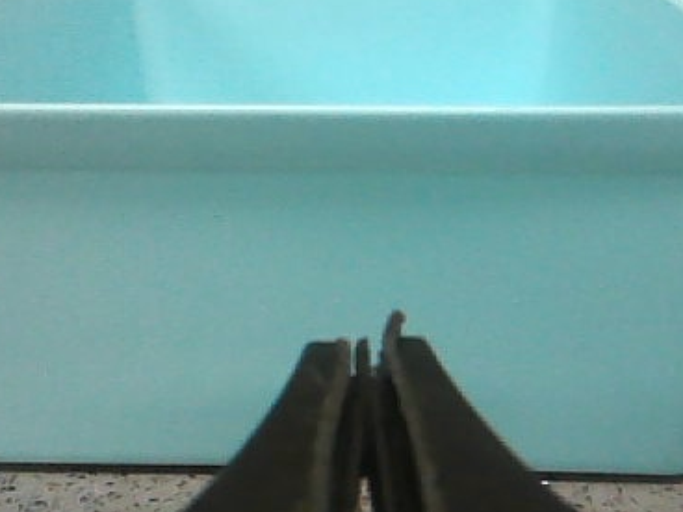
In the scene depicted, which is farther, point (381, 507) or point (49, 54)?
point (49, 54)

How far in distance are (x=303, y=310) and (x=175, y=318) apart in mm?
30

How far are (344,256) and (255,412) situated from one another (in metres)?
0.051

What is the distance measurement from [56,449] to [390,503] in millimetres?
156

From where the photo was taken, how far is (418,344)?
118mm

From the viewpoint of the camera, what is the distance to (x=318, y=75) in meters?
0.491

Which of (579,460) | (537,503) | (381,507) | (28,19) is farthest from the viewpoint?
(28,19)

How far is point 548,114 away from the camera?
179 millimetres

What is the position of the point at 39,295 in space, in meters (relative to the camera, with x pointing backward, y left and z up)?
(-0.212, 0.069, -0.009)

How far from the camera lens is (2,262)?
0.682 feet

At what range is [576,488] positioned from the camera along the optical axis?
0.758 ft

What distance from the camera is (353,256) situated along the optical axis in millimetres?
202

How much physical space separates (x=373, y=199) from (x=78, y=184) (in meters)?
0.063

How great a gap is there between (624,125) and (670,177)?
0.016 metres

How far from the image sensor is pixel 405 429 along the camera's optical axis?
0.095 metres

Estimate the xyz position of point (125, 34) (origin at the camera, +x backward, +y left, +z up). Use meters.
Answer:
(-0.467, 0.112, 0.115)

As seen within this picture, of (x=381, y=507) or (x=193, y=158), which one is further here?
(x=193, y=158)

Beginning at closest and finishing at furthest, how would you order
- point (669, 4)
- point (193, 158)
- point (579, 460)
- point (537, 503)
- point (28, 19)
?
point (537, 503) < point (193, 158) < point (579, 460) < point (669, 4) < point (28, 19)

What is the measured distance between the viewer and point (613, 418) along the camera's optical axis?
0.221m

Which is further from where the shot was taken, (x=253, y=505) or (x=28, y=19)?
(x=28, y=19)

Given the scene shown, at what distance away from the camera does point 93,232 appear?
0.202 meters

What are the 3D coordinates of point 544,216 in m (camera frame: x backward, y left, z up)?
(-0.193, -0.043, 0.009)

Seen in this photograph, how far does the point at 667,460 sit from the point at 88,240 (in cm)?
14.9
